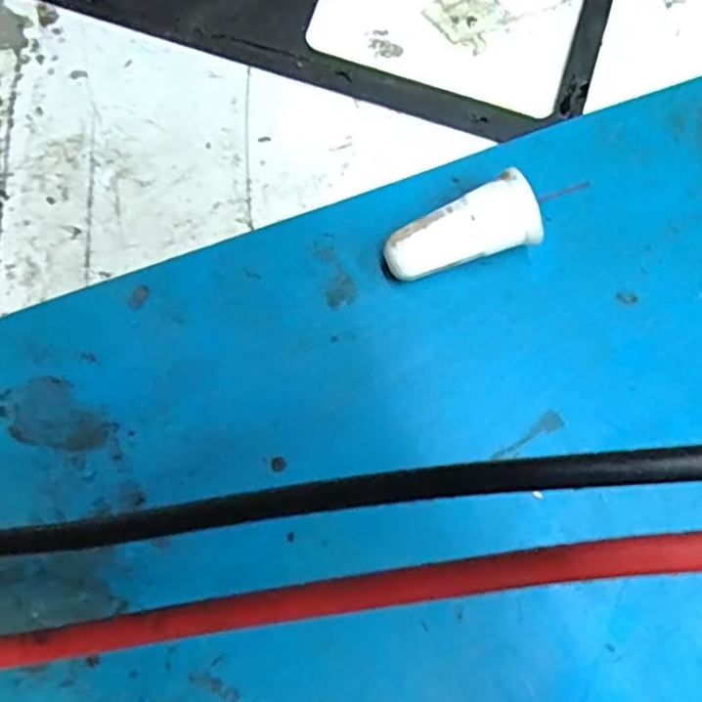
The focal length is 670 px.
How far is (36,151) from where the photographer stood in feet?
0.351

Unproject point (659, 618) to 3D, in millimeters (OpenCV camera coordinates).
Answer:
(44, 38, 97)

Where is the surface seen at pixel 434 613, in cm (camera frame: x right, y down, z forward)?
(1.2, 3.7, 9.5)

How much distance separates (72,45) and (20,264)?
1.51 inches

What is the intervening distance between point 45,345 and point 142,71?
47 millimetres

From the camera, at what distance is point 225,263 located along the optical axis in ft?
0.338

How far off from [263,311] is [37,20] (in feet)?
0.205

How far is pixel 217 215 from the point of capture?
106 mm

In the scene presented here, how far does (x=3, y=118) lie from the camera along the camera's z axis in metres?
0.107

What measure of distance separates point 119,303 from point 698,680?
0.100m

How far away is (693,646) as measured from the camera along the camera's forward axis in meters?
0.096

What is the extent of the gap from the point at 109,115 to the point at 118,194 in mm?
14

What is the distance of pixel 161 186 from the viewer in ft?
0.351

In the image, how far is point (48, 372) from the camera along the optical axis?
3.94 inches

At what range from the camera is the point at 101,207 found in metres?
0.106

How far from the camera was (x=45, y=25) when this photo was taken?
0.363 feet

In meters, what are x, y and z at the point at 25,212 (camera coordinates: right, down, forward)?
(-0.051, -0.022, 0.105)
